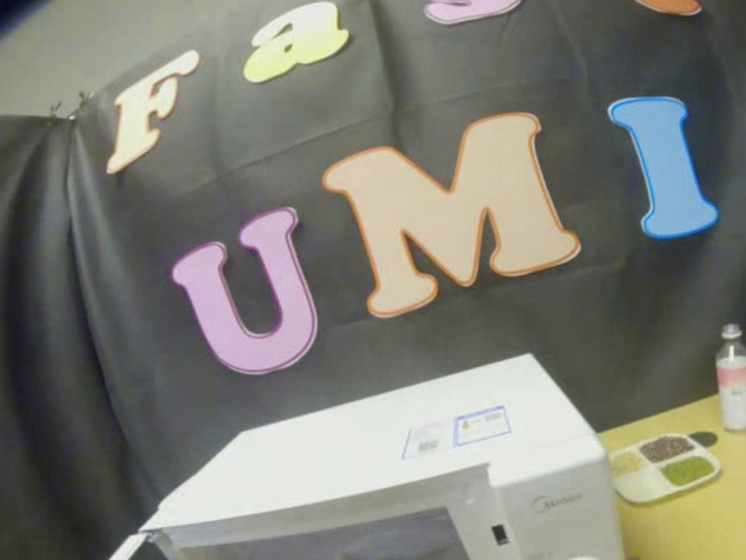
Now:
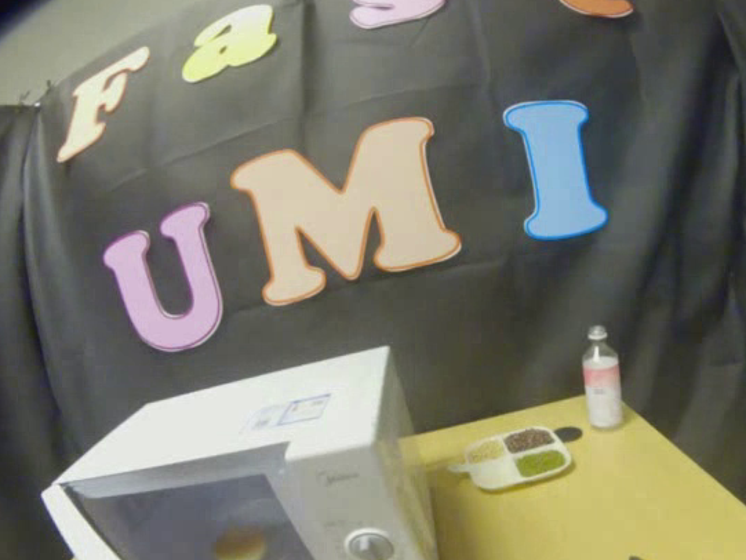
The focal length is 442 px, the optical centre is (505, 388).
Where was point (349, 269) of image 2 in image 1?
[463, 275]
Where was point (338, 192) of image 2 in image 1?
[446, 191]
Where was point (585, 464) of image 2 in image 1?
[731, 469]
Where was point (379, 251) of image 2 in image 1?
[495, 255]
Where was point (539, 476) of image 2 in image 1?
[691, 485]
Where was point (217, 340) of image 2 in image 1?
[311, 358]
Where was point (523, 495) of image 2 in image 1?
[677, 506]
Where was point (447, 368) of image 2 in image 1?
[569, 377]
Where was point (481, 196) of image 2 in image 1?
[595, 194]
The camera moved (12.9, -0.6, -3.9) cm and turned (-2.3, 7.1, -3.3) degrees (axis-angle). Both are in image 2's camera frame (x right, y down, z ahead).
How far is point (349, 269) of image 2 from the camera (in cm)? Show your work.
Match in image 1: (463, 275)
Lens distortion: too large to triangulate
Estimated depth ≈ 69.3 cm
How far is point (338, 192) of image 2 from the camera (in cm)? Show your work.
Match in image 1: (446, 191)
Lens distortion: too large to triangulate
Estimated depth ≈ 63.1 cm
